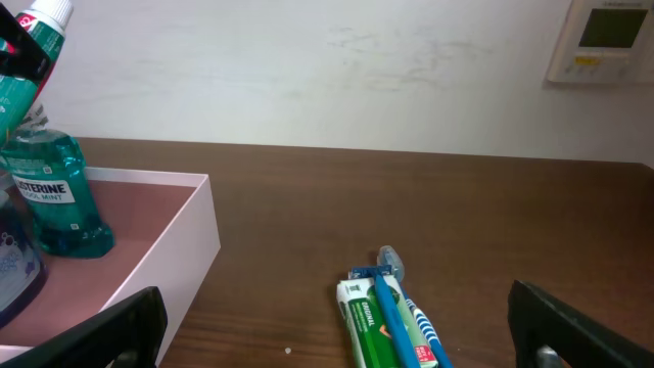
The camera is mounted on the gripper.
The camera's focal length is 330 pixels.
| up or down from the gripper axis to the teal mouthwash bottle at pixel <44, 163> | down |
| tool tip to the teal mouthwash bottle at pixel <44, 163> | 32 centimetres |
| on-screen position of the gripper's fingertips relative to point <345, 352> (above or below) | above |
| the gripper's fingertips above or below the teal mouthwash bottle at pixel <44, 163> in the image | below |
